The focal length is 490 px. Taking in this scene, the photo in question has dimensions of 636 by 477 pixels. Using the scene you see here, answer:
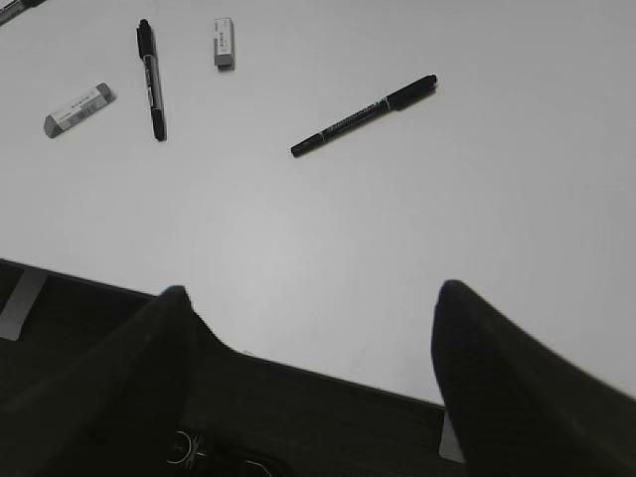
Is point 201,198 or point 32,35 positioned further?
point 32,35

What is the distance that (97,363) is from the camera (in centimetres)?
8.3

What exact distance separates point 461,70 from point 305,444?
2.541 feet

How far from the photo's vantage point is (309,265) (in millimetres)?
352

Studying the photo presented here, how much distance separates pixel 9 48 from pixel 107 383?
0.514 m

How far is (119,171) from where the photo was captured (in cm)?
40.0

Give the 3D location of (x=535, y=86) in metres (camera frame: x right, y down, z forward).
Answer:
(0.179, -0.111, 0.409)

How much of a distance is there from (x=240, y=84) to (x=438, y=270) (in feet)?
0.775

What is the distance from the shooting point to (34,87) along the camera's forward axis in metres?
0.448

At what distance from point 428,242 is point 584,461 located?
0.976ft

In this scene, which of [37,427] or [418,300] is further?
[418,300]

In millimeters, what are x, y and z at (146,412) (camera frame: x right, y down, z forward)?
(-32, 36, 91)

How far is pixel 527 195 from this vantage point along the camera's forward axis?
0.365m

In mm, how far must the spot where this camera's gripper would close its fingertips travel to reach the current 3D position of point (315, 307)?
220

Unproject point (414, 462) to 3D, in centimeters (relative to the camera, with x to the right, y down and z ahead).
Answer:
(17.7, 45.1, 91.3)

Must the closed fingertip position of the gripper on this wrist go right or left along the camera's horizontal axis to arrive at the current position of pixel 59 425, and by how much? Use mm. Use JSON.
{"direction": "left", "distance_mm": 33}

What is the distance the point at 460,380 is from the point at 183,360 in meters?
0.061

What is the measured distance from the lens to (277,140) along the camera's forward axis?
1.323 ft

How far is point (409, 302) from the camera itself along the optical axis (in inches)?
13.19

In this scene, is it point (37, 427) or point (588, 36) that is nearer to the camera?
point (37, 427)

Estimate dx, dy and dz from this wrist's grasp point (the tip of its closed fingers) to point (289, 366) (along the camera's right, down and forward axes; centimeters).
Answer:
(-1.9, 7.1, 20.1)

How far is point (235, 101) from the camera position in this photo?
42.5 centimetres

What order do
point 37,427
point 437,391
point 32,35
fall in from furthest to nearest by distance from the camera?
point 32,35, point 437,391, point 37,427

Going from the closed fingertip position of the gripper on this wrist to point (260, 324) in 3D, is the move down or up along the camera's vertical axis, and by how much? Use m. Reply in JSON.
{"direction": "down", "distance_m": 0.046}

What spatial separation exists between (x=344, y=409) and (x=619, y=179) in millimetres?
737

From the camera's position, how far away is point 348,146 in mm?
396

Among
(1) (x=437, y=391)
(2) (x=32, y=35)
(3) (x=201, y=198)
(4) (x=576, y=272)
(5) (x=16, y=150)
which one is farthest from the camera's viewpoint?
(2) (x=32, y=35)
